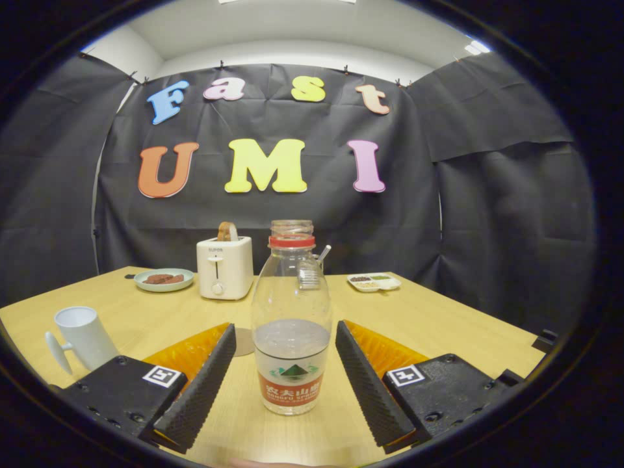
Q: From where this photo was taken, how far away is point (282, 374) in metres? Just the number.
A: 0.118
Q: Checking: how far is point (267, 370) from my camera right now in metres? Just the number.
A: 0.122
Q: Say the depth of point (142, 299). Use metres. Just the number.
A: 0.377
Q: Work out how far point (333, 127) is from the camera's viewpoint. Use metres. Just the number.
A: 0.925
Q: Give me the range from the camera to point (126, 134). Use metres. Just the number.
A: 0.708
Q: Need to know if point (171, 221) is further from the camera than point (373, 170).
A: Nope
